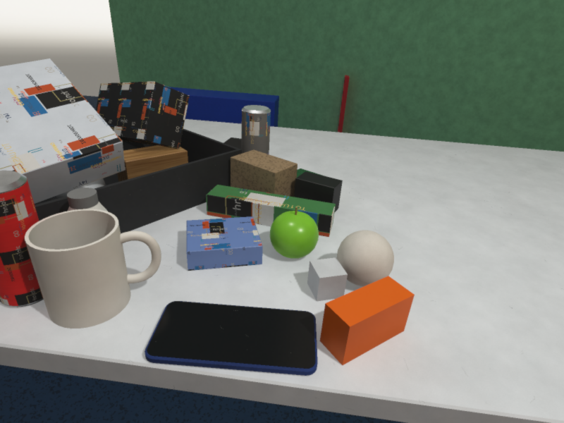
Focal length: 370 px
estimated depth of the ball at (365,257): 40.6 centimeters
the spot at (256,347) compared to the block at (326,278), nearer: the spot at (256,347)
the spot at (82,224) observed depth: 39.1 centimeters
